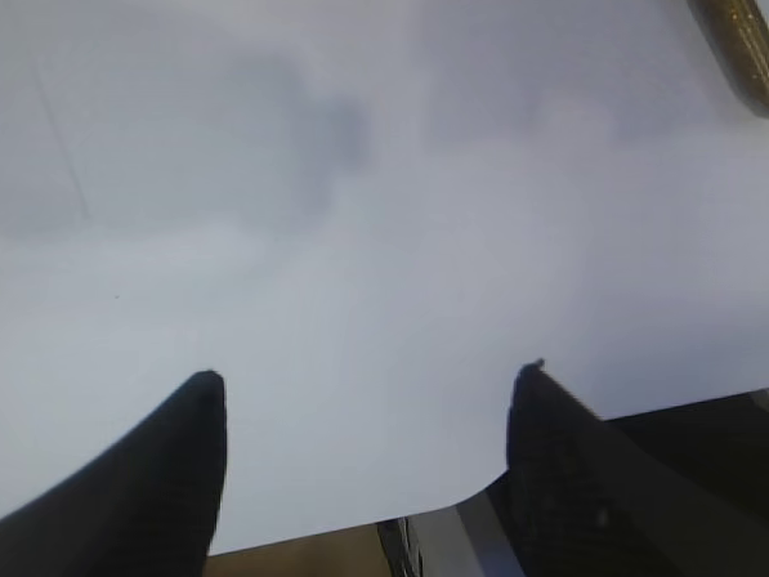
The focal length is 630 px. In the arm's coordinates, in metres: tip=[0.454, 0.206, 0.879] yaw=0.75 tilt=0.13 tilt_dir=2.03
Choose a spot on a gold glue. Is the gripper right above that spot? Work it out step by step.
Gold glue: at (723, 17)
Spot straight below the gripper: (353, 266)
Error right in the picture ≈ 0.115 m
Error up in the picture ≈ 0.083 m
Picture right, in the arm's axes = (cos(yaw), sin(yaw)) = (cos(0.75), sin(0.75)) = (0.732, 0.682)
Picture up, in the arm's axes = (-sin(yaw), cos(yaw)) = (-0.682, 0.732)
Move = error right · picture right + error up · picture up = 0.115 · (0.732, 0.682) + 0.083 · (-0.682, 0.732) = (0.028, 0.139) m
New position = tip + move = (0.454, 0.206) + (0.028, 0.139) = (0.482, 0.345) m
Length of the move = √(0.028² + 0.139²) = 0.142 m
Lined up (within 0.02 m)? 0.142 ≥ 0.02, so no
